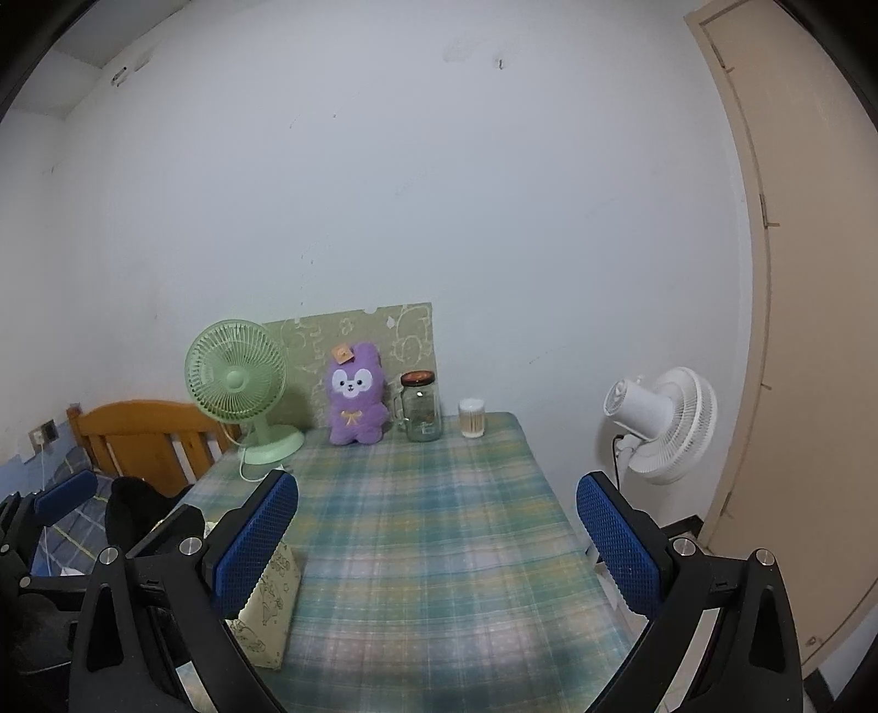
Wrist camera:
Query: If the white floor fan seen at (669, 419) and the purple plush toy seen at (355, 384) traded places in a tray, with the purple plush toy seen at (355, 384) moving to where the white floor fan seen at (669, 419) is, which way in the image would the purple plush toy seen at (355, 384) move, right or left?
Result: Right
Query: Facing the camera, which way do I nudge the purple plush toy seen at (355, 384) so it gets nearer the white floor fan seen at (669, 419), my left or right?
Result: Left
